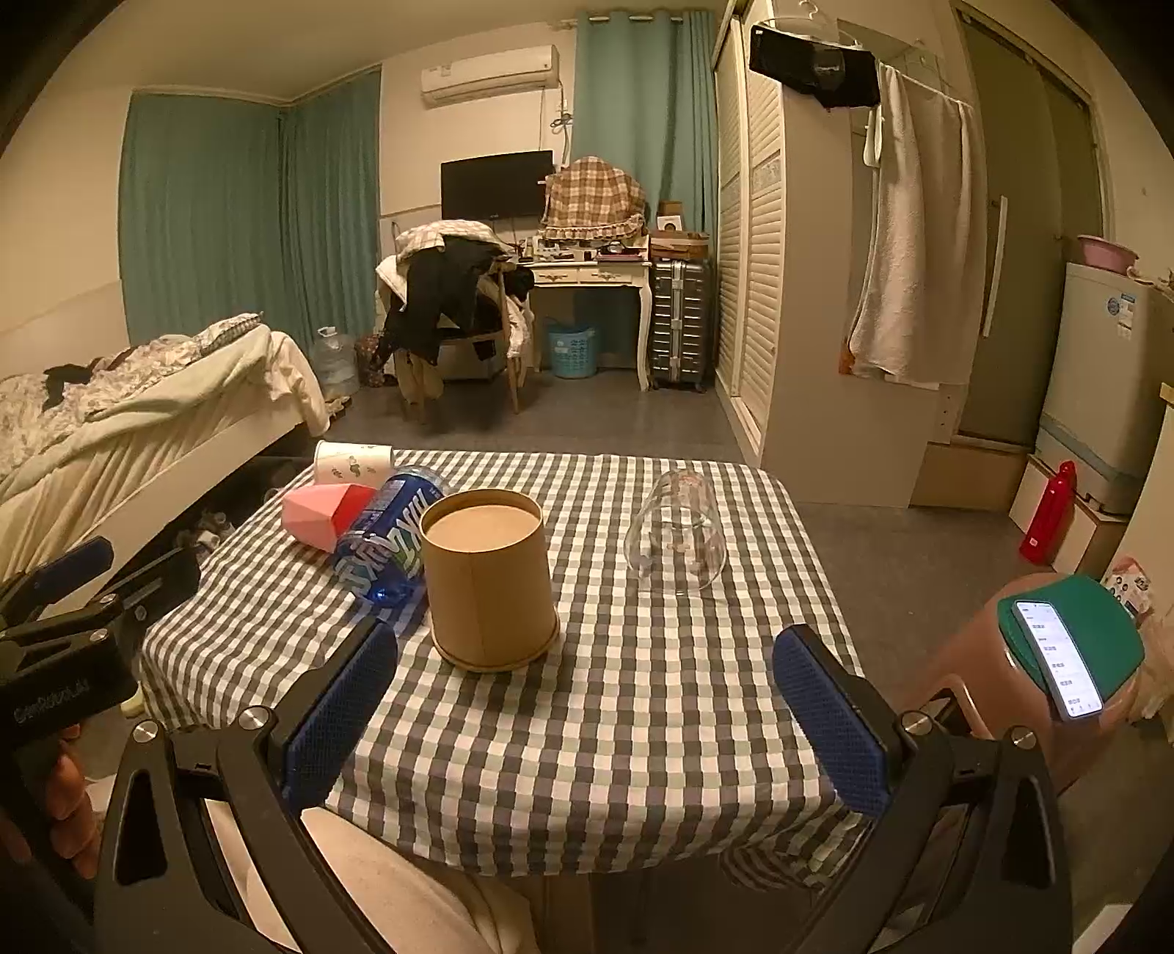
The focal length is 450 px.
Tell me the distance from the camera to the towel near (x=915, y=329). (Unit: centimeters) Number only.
99

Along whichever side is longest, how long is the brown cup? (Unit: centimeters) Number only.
11

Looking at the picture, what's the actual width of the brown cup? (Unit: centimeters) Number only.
7

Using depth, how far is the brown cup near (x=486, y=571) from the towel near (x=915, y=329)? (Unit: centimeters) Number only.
136

